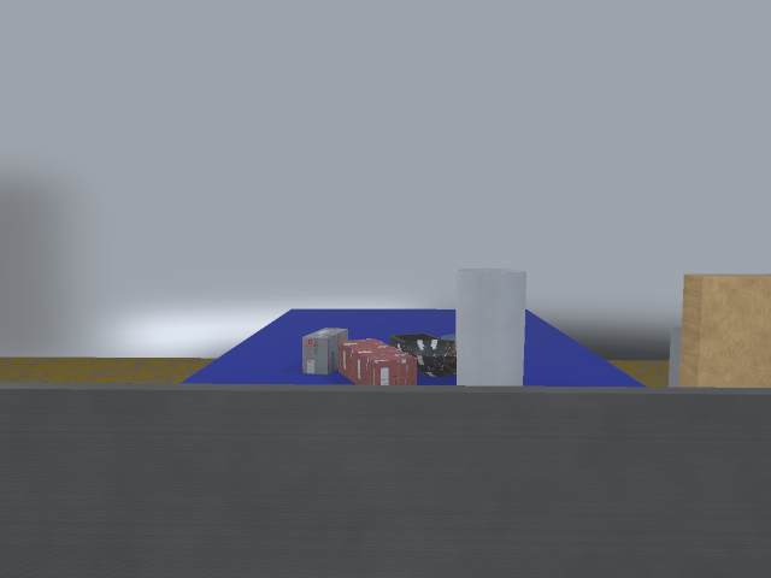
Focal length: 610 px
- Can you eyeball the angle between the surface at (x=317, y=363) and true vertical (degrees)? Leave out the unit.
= 0
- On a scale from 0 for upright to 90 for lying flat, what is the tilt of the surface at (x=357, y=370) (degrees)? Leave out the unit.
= 0
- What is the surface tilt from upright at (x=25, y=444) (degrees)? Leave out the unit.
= 0
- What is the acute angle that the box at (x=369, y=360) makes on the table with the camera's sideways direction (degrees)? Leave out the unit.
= 68
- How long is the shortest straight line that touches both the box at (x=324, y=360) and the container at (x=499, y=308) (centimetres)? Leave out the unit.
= 23.2
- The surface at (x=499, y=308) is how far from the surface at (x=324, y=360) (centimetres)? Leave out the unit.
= 33.5
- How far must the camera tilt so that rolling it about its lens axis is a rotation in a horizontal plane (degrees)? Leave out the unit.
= 85
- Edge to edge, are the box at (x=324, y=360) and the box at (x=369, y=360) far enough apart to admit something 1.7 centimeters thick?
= No.
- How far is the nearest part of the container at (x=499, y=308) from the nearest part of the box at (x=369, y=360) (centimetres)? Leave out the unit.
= 6.2
